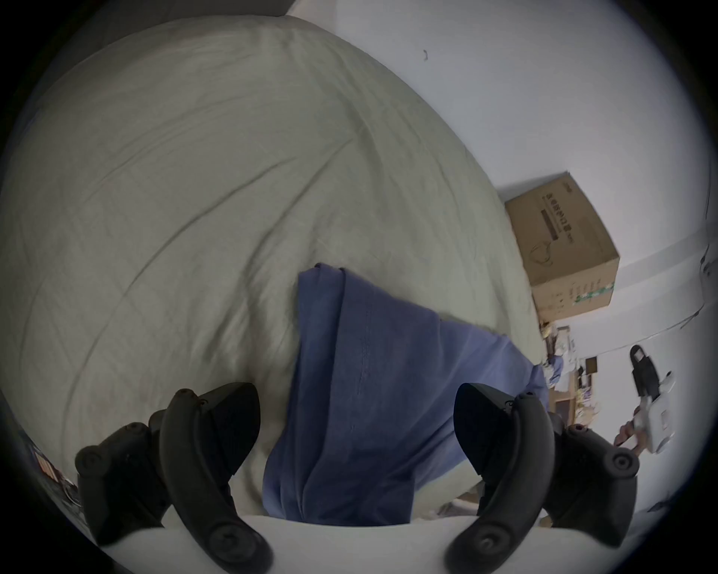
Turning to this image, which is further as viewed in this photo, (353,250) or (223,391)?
(353,250)

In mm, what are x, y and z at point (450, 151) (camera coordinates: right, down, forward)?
(256, -388, 486)

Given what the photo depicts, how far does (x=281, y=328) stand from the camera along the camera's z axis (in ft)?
0.344

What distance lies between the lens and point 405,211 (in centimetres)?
21.2

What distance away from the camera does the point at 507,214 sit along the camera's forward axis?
3.077ft

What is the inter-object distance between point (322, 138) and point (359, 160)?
0.145ft

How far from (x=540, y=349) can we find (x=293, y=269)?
1.058 m

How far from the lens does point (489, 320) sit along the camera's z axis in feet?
0.936

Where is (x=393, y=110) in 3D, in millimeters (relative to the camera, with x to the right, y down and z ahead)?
(66, -347, 318)

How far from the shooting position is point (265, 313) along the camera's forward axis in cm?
10.2

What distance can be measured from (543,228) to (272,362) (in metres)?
1.206

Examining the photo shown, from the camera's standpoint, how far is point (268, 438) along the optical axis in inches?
3.25

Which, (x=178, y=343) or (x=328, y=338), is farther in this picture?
(x=328, y=338)

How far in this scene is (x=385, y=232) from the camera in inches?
7.06

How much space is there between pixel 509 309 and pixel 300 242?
45.6 cm

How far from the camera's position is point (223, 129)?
108mm

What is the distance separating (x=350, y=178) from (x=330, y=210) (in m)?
0.050

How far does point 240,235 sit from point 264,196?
0.033 m

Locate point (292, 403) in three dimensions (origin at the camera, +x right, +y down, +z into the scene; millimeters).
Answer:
(-34, 59, 95)

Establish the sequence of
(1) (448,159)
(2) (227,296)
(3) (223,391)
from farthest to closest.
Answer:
(1) (448,159) > (2) (227,296) > (3) (223,391)

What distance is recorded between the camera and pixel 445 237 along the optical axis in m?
0.256

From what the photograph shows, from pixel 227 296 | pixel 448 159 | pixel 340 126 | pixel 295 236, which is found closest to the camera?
pixel 227 296

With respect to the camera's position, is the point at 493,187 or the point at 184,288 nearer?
the point at 184,288
